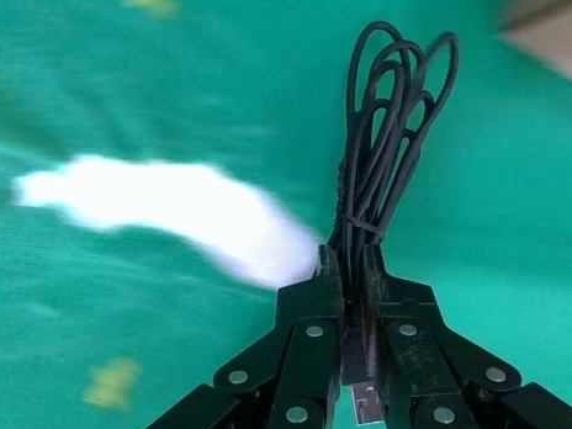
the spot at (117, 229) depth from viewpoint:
0.178 meters
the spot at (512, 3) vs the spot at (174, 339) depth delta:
0.055 meters
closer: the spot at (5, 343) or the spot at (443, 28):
the spot at (5, 343)
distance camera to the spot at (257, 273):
0.192 meters
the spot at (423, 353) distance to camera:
0.102 meters
